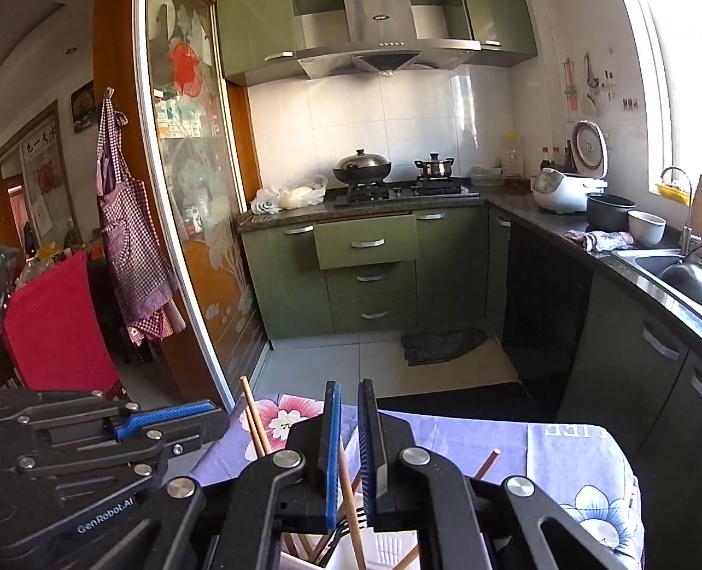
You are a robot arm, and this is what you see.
Answer this for the image: the spot at pixel (370,313) closer to the camera than the spot at pixel (311,53)? True or false?
Answer: False.
Answer this for the image: the red chair located at (56,328) closer to the camera than the spot at pixel (167,558)? True or false?
Answer: False.
Answer this for the image: the spot at pixel (300,486) closer to the camera than the spot at pixel (509,397)? True or false?
Answer: True.
Answer this for the image: the spot at pixel (398,231) closer to the camera than the spot at pixel (181,124)? True or false?
Answer: False.
Measure the spot at pixel (509,397) to the red chair located at (56,328), straight line. (in meters)
Answer: 1.82 metres.
